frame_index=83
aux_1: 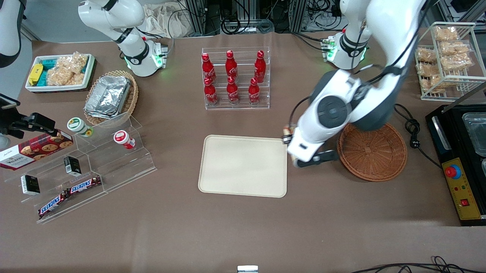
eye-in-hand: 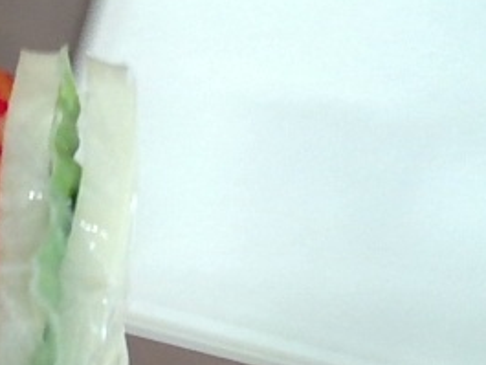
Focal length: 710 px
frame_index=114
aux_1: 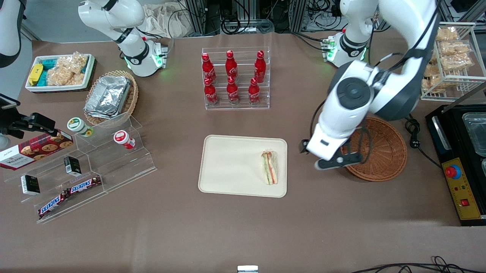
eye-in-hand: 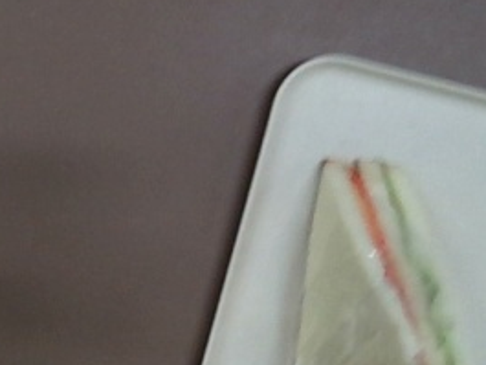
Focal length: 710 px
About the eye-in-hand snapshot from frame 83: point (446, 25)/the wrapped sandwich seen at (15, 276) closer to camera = the wrapped sandwich seen at (15, 276)
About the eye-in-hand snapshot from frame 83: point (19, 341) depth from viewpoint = 11.4 cm
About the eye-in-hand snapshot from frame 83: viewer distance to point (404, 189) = 41.2 cm
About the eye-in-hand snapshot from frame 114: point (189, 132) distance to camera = 42.4 cm
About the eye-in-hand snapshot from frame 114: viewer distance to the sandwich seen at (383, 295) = 45.0 cm
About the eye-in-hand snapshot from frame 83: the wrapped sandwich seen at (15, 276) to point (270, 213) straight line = 29.1 cm
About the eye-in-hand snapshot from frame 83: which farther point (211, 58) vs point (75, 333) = point (211, 58)
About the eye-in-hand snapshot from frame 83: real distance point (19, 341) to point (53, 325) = 0.6 cm
